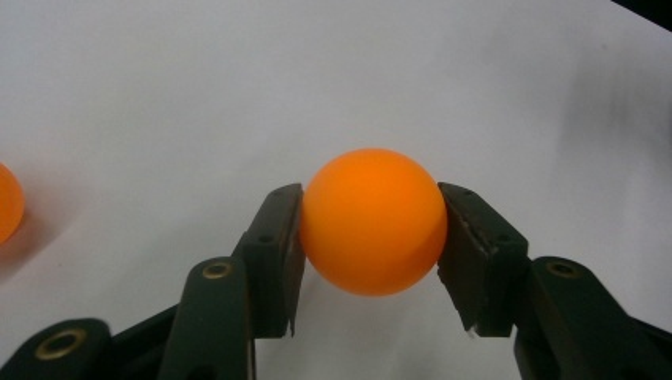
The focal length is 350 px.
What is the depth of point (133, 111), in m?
0.163
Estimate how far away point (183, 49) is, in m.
0.189
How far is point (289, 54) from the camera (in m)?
0.204
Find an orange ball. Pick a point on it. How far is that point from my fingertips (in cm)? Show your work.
Where the fingertips would meet: at (365, 212), depth ≈ 11.4 cm
Orange ball: at (374, 217), depth ≈ 7.5 cm
Ahead = object depth − fingertip depth = 7.5 − 11.4 = -3.9 cm
Right of the fingertips ≈ -0.1 cm
Down from the fingertips ≈ -0.1 cm
Total distance = √(ahead² + right² + down²) = √((-3.9)² + (-0.1)² + (-0.1)²) = 3.9 cm
